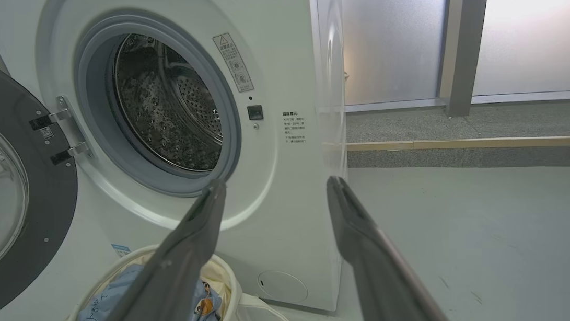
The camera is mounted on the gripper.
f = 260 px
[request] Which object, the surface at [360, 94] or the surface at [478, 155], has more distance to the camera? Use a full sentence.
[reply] Seen from the camera, of the surface at [360, 94] and the surface at [478, 155] the further one is the surface at [360, 94].
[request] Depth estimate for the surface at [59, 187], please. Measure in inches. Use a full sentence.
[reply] From the viewpoint of this photo, the surface at [59, 187] is 19.0 in away.
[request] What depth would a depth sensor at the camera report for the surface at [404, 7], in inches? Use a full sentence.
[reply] The camera is separated from the surface at [404, 7] by 41.7 in.
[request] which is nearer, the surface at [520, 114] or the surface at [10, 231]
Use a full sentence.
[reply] Weighing the surface at [520, 114] against the surface at [10, 231] for camera distance, the nearer is the surface at [10, 231].
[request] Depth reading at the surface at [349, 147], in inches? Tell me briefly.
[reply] The depth at the surface at [349, 147] is 41.8 in.
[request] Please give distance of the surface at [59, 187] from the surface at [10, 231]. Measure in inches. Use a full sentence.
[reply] Taking depth into account, the surface at [59, 187] and the surface at [10, 231] are 4.1 in apart.
